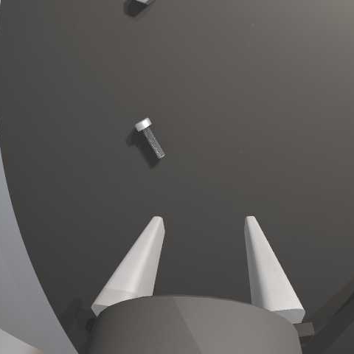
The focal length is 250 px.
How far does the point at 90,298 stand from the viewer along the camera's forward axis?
0.424 metres

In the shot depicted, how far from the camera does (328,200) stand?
0.246m

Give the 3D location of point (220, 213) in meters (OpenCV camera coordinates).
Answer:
(0.049, 0.041, 0.280)

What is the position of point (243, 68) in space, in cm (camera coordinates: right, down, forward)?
(5.6, -9.8, 20.6)

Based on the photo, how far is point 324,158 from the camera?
0.227m

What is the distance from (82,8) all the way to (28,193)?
0.837 feet

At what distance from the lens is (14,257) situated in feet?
6.236

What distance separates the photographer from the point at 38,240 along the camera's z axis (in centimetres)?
37.4

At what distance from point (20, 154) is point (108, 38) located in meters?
0.197

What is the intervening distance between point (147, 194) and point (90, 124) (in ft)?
0.331

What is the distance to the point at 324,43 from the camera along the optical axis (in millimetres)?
178

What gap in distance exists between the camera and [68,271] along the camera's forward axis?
39.5 cm

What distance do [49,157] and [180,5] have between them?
0.749 ft

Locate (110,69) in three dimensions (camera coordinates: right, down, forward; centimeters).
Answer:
(-7.0, -10.5, 23.1)

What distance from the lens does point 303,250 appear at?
11.19 inches

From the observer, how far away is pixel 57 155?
0.949 feet
